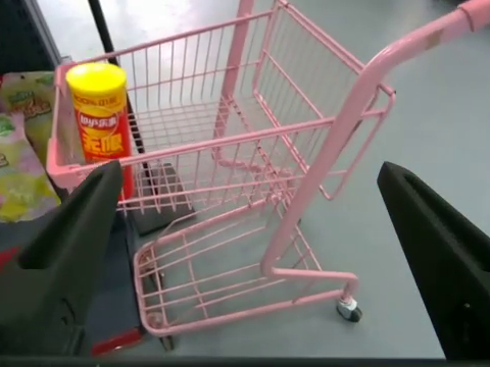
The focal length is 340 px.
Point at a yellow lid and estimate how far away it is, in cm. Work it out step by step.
Pixel: (94, 77)
Edges: (66, 79), (126, 79)
Span in the image = 126 - 66 = 60 px
True span ≈ 6.7 cm
Distance from the camera = focal length * true span / span in the image = 340 * 6.7 / 60 = 38.0 cm
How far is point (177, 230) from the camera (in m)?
1.185
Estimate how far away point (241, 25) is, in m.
0.702
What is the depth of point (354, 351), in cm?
98.9
